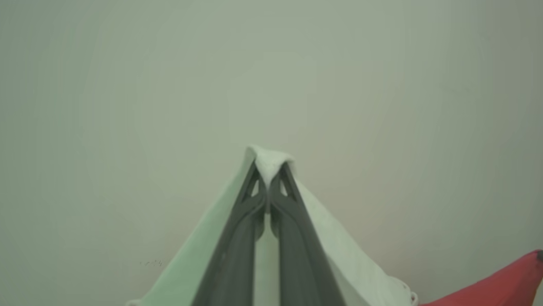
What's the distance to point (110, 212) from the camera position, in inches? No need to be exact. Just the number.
10

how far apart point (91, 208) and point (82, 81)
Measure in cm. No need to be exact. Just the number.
16

